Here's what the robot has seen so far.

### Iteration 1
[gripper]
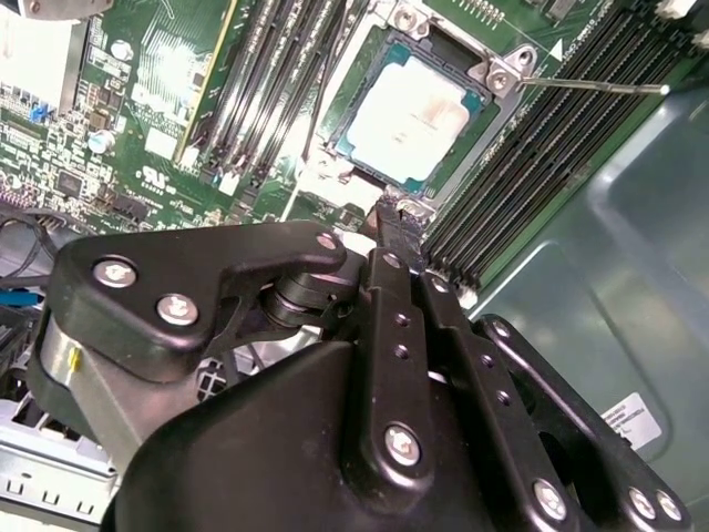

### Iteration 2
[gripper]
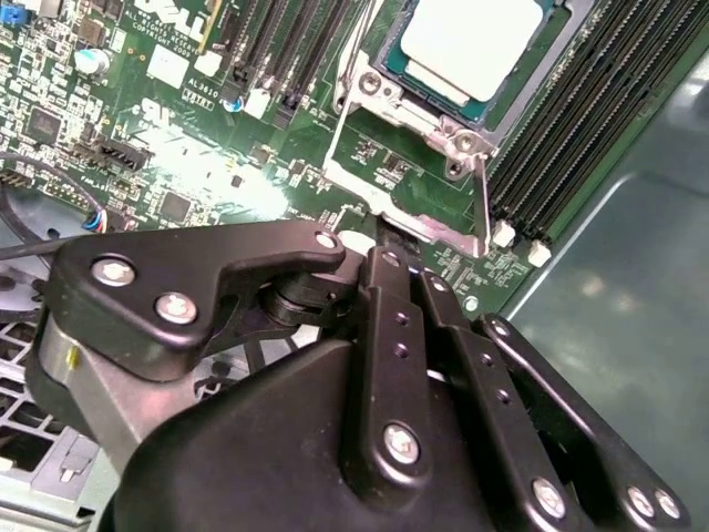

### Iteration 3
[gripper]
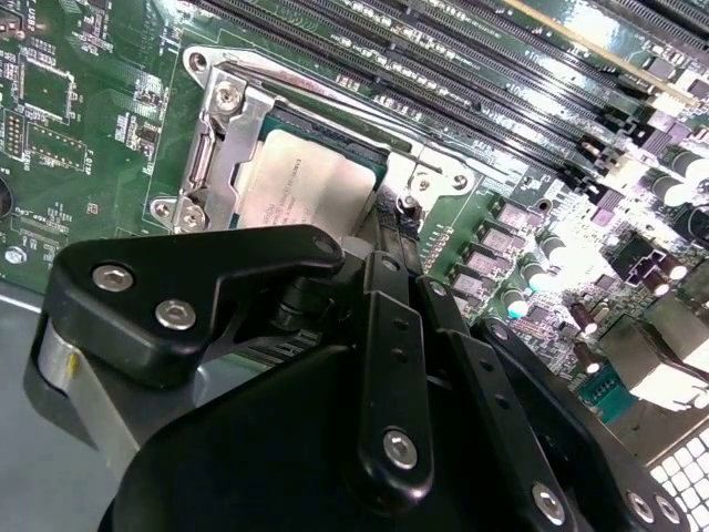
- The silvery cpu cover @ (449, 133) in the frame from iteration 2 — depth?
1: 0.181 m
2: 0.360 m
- 1: 0.181 m
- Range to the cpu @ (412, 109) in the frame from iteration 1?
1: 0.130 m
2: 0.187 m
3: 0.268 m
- 2: 0.187 m
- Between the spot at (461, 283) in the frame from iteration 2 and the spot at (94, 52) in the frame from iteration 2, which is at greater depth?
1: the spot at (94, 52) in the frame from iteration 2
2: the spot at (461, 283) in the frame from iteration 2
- 2: the spot at (461, 283) in the frame from iteration 2
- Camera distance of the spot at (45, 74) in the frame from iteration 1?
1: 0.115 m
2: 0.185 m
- 2: 0.185 m
